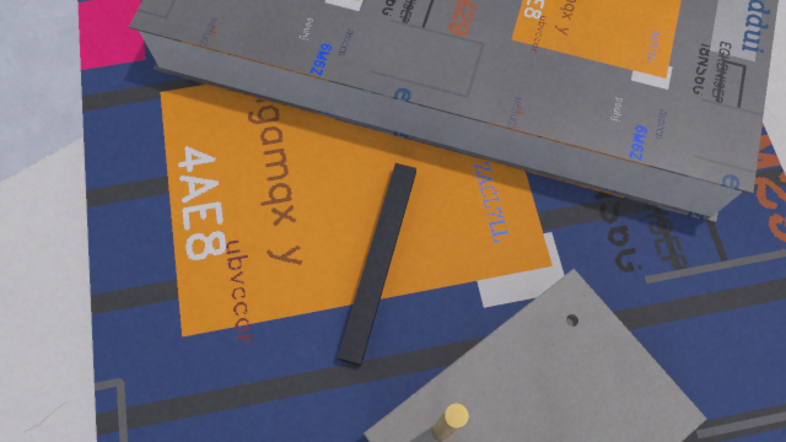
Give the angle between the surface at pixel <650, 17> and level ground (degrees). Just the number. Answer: 0
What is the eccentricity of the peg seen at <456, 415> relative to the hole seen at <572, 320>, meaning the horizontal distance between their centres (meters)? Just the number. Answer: 0.058
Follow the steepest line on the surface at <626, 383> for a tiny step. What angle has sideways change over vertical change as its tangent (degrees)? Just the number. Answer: 90
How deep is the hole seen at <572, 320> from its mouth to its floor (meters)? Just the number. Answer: 0.003
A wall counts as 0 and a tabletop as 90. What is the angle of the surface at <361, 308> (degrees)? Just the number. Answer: 90
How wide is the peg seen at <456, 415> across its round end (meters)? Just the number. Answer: 0.006
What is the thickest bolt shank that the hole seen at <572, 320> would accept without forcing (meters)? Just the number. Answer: 0.004
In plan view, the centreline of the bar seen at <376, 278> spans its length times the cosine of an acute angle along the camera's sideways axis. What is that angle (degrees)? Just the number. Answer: 75
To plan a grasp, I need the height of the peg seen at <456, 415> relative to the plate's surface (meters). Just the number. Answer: 0.061
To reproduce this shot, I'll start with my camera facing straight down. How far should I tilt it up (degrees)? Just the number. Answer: 20
